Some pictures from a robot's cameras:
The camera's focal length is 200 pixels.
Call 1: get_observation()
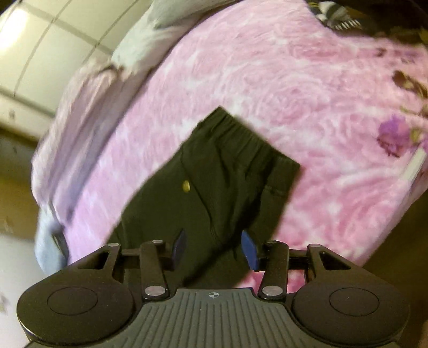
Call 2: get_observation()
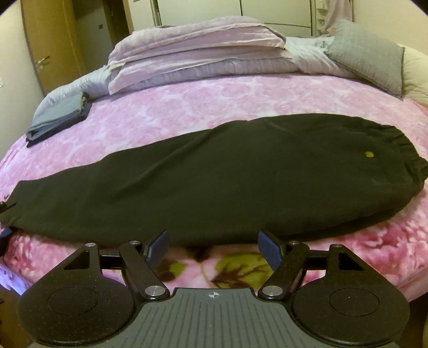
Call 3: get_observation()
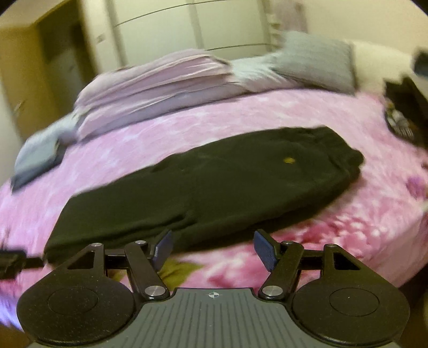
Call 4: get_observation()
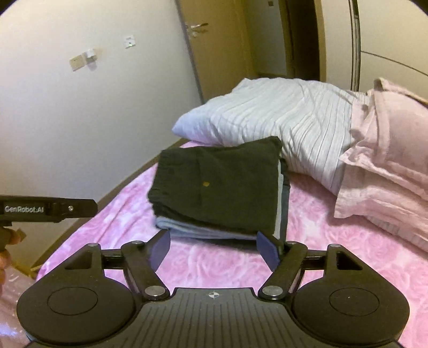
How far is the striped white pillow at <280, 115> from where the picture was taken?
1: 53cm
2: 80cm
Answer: 1
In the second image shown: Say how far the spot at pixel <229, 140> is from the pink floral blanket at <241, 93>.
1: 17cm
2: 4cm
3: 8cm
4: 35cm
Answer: 4
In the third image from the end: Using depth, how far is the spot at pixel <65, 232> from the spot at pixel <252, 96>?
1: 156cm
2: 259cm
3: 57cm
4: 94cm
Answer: 3
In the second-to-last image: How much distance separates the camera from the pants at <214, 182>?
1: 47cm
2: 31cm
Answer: 2
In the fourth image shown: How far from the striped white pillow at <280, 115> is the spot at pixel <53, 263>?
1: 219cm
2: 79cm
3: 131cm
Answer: 2
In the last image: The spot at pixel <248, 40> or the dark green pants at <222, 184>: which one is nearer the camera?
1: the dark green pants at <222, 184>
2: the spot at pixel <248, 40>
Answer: 1
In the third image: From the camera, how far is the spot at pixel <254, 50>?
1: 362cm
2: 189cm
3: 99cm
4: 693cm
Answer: 2
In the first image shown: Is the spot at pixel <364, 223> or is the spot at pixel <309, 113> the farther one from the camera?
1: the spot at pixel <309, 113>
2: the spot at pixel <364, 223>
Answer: 1
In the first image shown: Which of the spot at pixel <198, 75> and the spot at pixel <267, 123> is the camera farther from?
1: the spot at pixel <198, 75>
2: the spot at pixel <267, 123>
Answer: 1
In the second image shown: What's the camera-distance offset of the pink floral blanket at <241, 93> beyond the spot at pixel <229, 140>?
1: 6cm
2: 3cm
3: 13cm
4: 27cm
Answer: 4
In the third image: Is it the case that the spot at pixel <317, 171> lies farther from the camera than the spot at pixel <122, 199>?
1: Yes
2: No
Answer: 2
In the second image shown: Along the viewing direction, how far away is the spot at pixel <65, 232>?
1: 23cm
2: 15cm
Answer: 1
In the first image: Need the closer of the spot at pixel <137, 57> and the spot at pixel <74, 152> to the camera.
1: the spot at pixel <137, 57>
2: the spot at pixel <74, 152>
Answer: 1
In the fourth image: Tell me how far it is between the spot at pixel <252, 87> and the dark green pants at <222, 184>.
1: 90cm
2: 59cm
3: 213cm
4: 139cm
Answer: 2
